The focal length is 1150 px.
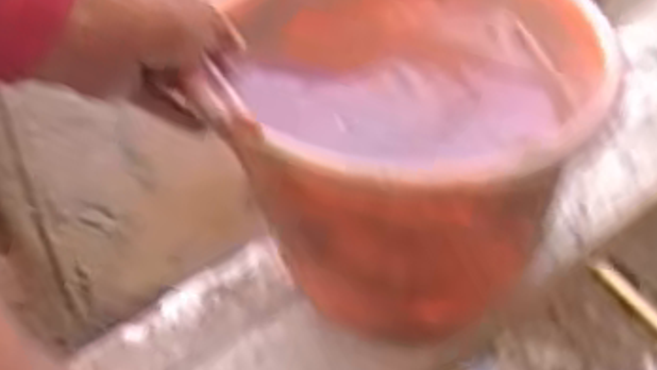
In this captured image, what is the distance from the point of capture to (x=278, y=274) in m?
0.721

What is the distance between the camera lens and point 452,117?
0.648 m

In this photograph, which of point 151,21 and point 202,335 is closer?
point 151,21

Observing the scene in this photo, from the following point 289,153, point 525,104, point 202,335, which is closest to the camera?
point 289,153

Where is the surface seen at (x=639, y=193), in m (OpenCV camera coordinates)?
(0.217, 0.006, 0.789)

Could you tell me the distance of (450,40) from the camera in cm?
71.4

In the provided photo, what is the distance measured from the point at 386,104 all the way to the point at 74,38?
0.616 ft

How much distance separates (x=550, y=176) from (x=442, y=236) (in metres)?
0.073

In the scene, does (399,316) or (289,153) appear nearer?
(289,153)

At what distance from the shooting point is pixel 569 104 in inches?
23.85

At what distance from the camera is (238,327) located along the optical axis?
703 millimetres

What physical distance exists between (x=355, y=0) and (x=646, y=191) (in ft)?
0.796

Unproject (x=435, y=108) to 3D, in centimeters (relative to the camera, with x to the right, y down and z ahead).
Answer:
(6.1, -4.4, 65.7)

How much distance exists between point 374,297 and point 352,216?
7.2 cm

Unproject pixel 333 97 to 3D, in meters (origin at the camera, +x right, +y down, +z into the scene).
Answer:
(0.003, -0.052, 0.682)

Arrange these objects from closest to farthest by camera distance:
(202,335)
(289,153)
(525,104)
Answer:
(289,153) < (525,104) < (202,335)

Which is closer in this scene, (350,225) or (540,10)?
(350,225)

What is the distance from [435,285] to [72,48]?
9.23 inches

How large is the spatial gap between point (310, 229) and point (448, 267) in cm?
7.9

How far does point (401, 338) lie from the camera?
0.679 metres

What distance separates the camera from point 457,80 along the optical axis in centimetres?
67.4

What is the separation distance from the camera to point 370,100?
674 millimetres

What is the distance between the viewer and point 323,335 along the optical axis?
2.268 ft
